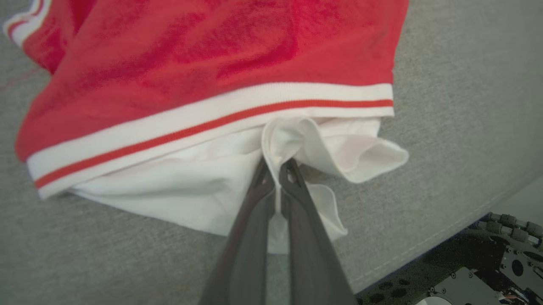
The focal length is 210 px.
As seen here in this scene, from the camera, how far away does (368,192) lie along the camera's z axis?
0.358ft

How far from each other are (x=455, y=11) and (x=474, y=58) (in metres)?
0.036

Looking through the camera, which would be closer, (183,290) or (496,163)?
(183,290)

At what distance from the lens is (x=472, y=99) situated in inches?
4.88

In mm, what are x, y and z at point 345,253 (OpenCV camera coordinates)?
(39, 55, 105)

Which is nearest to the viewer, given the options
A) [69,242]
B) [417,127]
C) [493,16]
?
[69,242]

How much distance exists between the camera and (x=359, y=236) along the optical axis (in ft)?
0.348

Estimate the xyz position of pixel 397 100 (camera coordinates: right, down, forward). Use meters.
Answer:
(0.072, -0.026, 0.117)

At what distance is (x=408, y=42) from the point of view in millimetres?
122

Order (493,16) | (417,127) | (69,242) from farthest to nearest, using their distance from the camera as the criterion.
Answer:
1. (493,16)
2. (417,127)
3. (69,242)

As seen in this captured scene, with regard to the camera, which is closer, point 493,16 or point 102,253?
point 102,253

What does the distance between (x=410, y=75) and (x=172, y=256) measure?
0.516 feet

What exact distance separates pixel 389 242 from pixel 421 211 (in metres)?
0.026

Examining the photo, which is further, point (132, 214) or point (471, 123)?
point (471, 123)

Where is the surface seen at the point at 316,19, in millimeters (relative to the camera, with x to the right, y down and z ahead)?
(24, -66, 105)

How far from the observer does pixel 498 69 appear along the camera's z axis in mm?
131

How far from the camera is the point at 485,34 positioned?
0.133 meters

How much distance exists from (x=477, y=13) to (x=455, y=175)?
0.120 m

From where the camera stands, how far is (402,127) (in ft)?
0.376

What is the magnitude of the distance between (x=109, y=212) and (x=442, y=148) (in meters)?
0.174

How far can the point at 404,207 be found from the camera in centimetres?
11.1

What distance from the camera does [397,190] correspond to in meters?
0.111
